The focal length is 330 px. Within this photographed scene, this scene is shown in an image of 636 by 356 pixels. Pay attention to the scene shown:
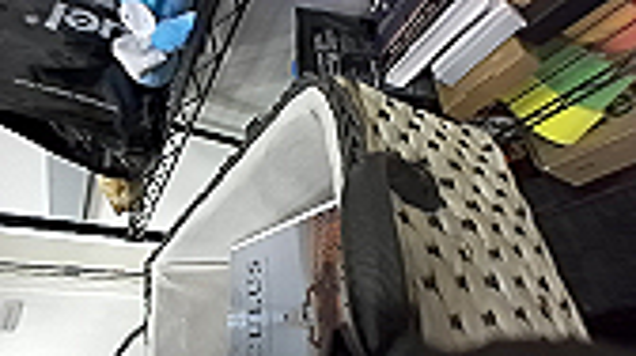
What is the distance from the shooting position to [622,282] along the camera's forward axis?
2.460 feet

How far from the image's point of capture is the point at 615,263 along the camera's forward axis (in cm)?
76.7
